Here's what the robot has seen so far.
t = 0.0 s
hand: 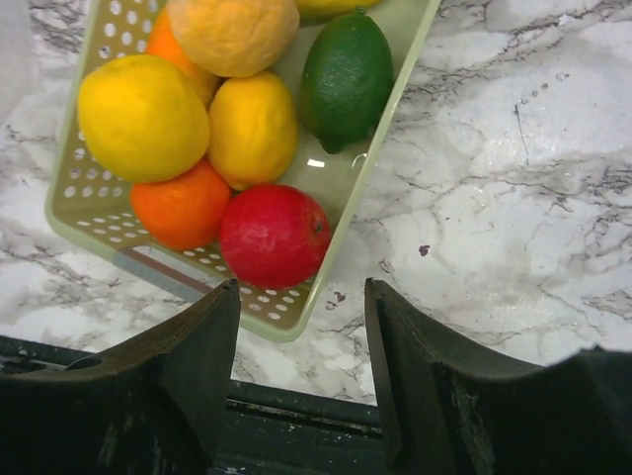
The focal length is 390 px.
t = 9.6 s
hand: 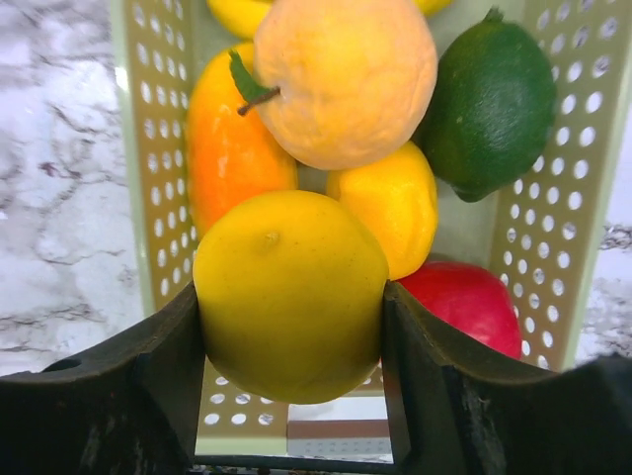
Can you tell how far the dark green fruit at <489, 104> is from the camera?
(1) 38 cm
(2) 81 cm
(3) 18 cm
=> 3
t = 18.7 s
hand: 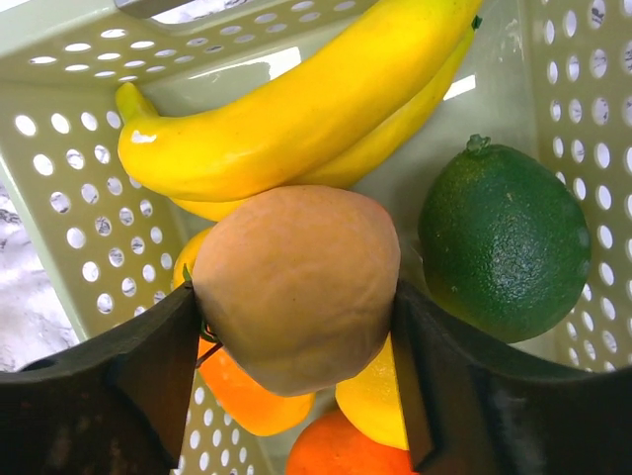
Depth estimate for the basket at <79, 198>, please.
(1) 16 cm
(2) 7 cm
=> 1
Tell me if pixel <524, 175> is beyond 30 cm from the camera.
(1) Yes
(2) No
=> 2
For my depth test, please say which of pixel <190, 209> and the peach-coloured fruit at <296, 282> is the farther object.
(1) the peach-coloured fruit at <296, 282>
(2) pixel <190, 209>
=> 2
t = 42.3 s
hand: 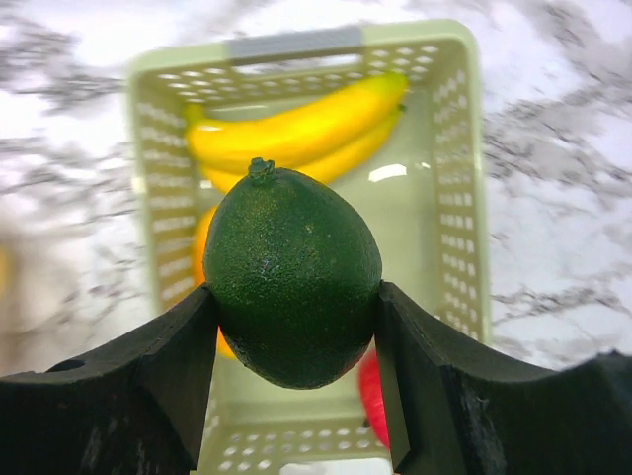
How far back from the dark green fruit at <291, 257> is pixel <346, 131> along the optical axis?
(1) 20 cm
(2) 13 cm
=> 2
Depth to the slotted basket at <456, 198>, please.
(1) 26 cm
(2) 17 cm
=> 1
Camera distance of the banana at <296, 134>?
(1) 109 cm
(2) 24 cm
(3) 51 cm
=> 2
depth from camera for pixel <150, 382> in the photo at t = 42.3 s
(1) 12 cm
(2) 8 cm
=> 2
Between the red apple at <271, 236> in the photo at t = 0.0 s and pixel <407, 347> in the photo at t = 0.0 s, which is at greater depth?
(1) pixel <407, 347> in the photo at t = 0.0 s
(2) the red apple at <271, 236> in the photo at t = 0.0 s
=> 2
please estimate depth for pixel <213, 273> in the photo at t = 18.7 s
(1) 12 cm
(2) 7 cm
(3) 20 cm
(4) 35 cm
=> 1
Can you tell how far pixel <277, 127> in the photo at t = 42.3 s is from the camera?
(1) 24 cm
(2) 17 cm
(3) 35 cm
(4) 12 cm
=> 1
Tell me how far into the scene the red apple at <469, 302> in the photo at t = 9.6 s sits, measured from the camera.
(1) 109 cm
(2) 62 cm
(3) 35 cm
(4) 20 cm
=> 4
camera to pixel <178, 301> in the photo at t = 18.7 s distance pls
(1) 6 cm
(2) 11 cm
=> 2
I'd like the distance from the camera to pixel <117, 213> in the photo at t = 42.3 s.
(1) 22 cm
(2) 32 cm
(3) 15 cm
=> 2
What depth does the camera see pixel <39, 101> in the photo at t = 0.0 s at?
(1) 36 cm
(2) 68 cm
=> 1
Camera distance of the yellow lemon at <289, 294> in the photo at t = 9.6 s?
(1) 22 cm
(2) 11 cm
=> 2
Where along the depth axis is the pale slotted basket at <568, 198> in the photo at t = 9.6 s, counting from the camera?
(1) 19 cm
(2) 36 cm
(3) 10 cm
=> 1
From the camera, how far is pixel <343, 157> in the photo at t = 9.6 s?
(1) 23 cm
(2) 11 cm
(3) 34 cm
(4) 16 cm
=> 4
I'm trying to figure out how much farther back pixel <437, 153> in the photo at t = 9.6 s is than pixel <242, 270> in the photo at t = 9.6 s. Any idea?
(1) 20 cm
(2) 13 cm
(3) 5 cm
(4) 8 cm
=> 4
